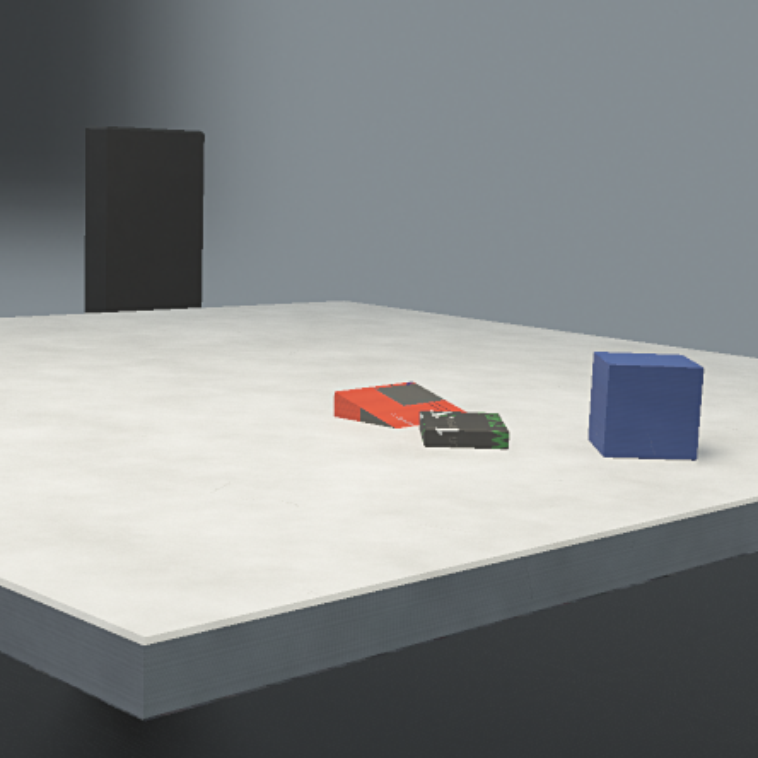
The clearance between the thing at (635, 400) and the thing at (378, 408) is 0.096 m.
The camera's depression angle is 8°.
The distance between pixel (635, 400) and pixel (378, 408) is 0.174 m.
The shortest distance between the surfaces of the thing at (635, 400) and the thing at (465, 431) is 0.052 m.
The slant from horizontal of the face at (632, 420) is 90°.
